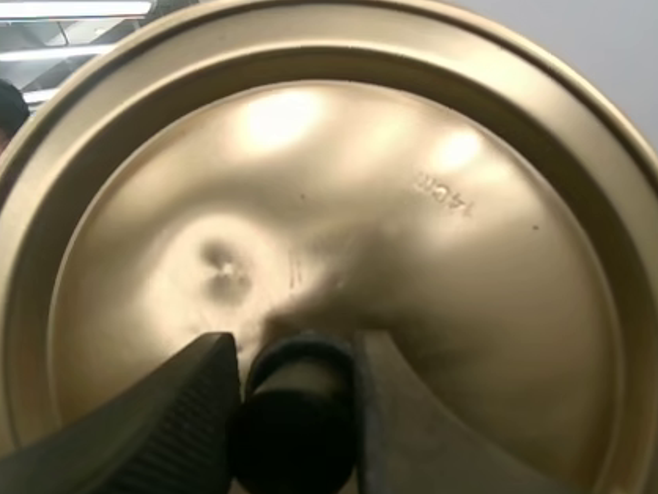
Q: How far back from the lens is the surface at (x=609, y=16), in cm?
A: 43.2 cm
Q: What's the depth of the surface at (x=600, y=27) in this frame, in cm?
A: 43.7 cm
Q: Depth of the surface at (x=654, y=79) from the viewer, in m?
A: 0.418 m
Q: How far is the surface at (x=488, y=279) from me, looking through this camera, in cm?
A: 14.6 cm
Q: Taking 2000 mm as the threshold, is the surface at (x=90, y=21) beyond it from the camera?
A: Yep
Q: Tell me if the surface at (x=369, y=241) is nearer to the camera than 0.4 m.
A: Yep
